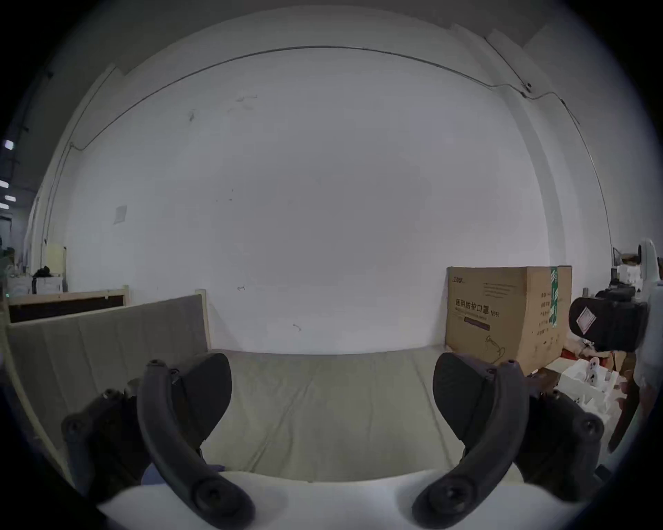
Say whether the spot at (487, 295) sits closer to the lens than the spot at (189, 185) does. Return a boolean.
True
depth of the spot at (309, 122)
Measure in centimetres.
108.3
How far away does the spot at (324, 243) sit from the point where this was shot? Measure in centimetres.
108.1
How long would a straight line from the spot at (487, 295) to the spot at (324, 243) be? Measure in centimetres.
89.0
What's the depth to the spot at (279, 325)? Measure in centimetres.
107.1
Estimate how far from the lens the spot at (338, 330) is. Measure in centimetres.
107.6
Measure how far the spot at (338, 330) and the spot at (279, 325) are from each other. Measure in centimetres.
33.9
